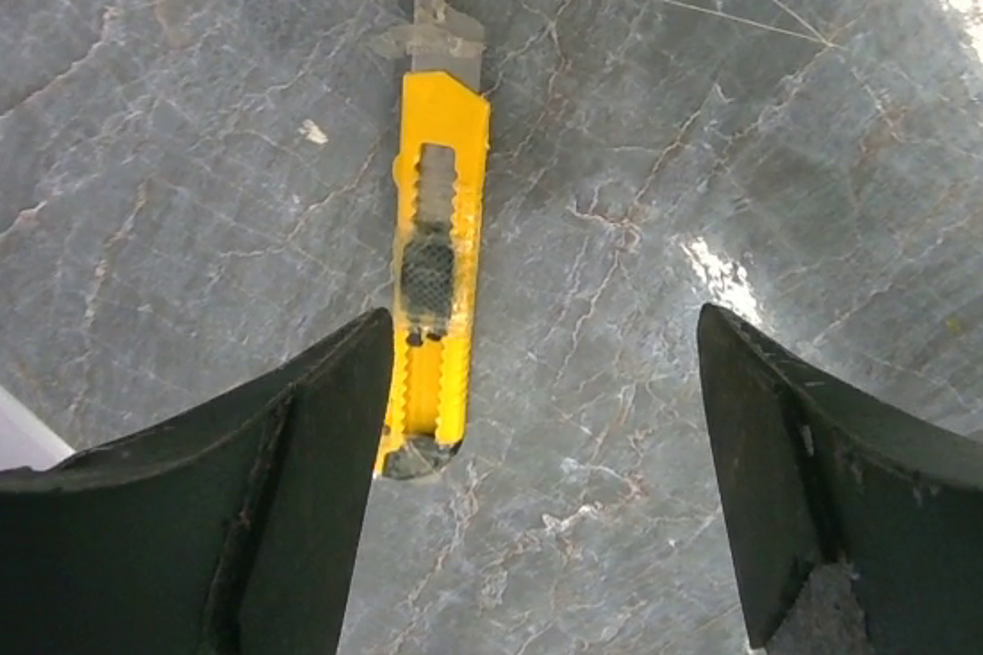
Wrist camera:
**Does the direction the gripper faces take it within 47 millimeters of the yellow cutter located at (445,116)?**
yes

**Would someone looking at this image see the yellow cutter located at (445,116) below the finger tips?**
no

